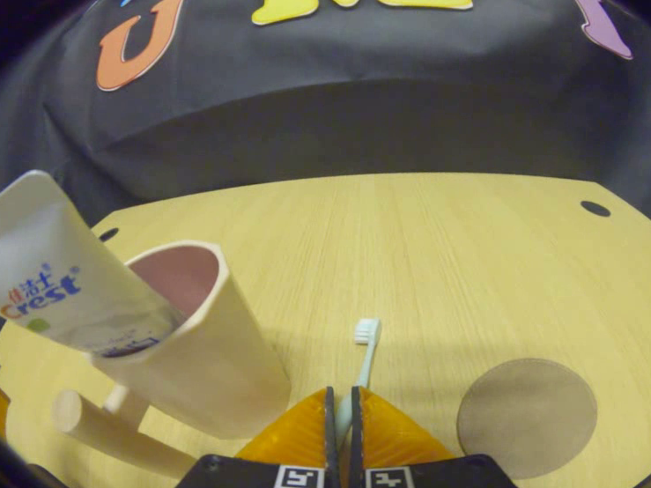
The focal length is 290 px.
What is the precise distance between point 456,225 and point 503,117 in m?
0.241

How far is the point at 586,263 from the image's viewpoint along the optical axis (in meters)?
0.185

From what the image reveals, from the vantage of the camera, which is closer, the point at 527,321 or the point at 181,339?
the point at 181,339

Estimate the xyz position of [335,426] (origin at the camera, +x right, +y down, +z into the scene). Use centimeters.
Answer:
(0.2, 8.8, 9.8)

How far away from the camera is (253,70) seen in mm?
344

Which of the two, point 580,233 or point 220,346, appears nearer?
point 220,346

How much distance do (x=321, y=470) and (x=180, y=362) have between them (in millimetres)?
56

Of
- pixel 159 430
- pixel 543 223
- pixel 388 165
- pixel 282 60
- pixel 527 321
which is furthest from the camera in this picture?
pixel 388 165

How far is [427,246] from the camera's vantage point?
252mm

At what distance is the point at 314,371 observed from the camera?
0.155 meters

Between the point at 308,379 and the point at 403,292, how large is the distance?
0.330 ft

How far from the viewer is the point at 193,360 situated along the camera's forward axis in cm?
7.5

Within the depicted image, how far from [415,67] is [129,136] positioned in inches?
20.28

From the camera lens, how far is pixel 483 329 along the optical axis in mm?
157

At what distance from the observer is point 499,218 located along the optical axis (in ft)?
0.912

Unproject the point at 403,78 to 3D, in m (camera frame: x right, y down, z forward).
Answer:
(0.103, -0.270, 0.326)

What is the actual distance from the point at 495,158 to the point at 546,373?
39.3 centimetres

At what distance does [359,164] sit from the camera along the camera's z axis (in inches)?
17.19

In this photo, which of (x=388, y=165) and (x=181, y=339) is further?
(x=388, y=165)

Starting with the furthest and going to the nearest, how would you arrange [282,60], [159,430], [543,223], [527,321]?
[282,60], [543,223], [527,321], [159,430]

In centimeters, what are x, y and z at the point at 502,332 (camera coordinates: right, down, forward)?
(11.6, 6.4, 15.1)

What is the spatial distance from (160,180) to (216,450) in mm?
542

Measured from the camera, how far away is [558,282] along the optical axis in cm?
17.6
